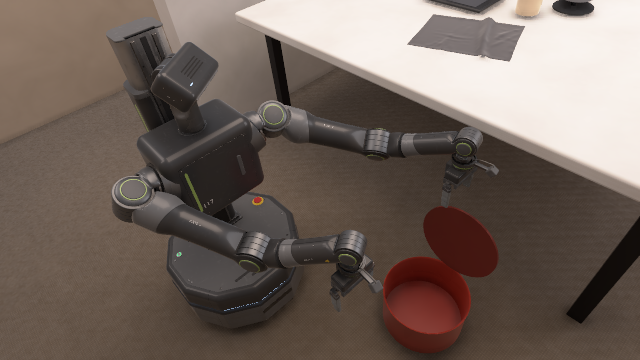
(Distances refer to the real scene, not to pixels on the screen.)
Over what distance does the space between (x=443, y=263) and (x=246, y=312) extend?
75.5 cm

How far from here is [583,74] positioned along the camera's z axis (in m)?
1.258

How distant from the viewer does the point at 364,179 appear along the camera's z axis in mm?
2049

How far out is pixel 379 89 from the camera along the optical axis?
2.641 meters

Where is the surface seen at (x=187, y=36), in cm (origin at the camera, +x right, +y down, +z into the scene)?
(-68.3, -74.0, 201.0)

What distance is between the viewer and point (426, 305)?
1523mm

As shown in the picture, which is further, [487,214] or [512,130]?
[487,214]

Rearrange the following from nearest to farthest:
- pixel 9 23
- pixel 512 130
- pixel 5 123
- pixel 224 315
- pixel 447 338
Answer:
1. pixel 512 130
2. pixel 447 338
3. pixel 224 315
4. pixel 9 23
5. pixel 5 123

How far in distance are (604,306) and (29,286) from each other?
7.857ft

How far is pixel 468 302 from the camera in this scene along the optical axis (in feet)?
4.433

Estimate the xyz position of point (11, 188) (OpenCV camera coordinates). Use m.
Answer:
(-1.779, 0.049, 2.249)

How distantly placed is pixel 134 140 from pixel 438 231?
197.9cm

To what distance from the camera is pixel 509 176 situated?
197.3cm

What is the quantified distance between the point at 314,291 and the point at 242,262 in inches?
26.19

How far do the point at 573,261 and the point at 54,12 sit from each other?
123.76 inches

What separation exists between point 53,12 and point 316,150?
1867 mm

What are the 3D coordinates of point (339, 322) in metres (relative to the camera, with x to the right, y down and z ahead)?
(0.076, 0.552, 1.511)

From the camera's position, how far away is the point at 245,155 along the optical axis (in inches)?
45.86

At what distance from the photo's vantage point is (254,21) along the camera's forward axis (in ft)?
5.910

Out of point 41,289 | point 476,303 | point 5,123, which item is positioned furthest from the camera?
point 5,123

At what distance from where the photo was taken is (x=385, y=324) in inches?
58.26

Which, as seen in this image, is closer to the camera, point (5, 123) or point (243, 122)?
point (243, 122)

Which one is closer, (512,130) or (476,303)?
(512,130)
